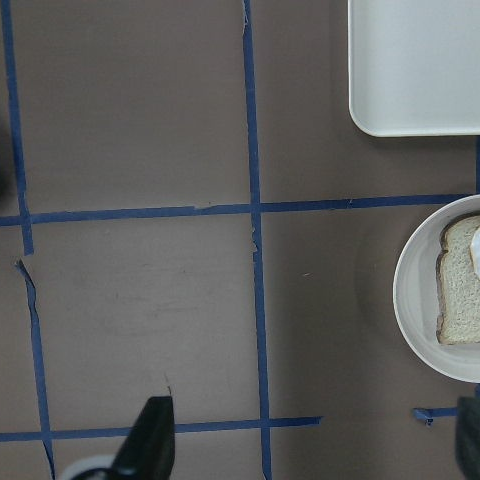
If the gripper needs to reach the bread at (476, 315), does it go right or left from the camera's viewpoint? Right
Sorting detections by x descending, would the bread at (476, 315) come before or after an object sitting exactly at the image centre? Before
